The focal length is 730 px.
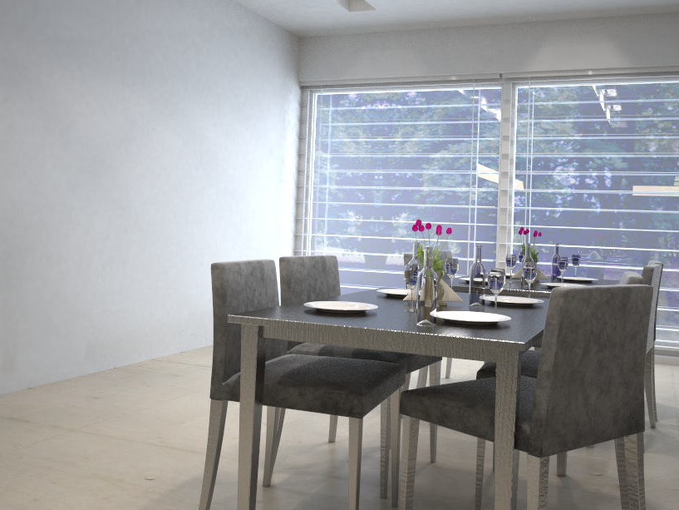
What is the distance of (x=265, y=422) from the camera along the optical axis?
334 cm

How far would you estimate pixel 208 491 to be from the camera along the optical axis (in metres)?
2.11

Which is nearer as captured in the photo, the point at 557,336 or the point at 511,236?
the point at 557,336

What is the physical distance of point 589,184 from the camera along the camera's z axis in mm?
5480

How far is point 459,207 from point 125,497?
4.02 m

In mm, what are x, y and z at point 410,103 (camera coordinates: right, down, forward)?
(597, -1262, 6044)

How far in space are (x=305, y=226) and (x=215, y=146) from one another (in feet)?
4.74

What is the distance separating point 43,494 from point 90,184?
6.91 feet

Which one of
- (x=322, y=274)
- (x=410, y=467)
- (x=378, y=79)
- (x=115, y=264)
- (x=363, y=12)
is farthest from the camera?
(x=378, y=79)

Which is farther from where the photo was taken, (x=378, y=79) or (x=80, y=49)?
(x=378, y=79)

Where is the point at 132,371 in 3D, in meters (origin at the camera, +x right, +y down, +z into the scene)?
(-1.18, 0.66, 4.34)

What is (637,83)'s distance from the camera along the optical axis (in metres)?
5.32

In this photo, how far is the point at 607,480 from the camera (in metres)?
2.69

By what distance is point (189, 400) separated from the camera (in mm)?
3690

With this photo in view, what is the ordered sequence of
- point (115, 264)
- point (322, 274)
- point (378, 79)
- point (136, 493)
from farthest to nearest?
point (378, 79) > point (115, 264) > point (322, 274) > point (136, 493)

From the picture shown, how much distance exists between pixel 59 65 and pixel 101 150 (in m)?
0.54

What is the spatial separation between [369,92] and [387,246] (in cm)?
132

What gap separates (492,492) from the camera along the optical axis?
2.53 meters

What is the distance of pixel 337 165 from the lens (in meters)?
6.33

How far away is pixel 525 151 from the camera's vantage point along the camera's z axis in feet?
18.6

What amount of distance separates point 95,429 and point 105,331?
1.26 metres

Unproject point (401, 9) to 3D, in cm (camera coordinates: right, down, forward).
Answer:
(45, -182, 532)

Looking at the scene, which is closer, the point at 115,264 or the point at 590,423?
the point at 590,423
